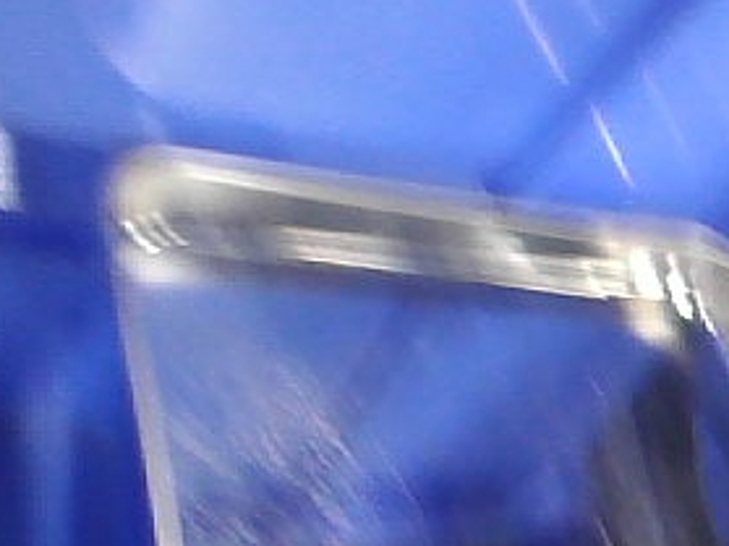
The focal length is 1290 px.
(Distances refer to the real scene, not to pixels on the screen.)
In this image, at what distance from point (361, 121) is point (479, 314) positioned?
0.463 feet

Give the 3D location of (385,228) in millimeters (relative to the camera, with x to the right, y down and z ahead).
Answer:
(7, -15, 426)

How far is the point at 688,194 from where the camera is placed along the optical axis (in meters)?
0.483

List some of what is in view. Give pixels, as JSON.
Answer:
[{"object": "tray", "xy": [408, 481]}]

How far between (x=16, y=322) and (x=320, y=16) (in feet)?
1.832

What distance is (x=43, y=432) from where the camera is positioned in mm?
917

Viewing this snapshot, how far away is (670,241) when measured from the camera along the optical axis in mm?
483

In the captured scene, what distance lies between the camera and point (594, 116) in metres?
0.417

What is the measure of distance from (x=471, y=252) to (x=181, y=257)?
0.101 metres

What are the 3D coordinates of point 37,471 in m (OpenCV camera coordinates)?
(-0.231, 0.141, 0.910)

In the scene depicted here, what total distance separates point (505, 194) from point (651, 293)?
0.336 ft

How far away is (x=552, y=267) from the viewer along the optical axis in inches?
19.15

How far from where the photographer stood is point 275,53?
348 millimetres

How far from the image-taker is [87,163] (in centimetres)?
37.5

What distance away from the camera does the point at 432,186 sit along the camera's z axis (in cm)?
41.2
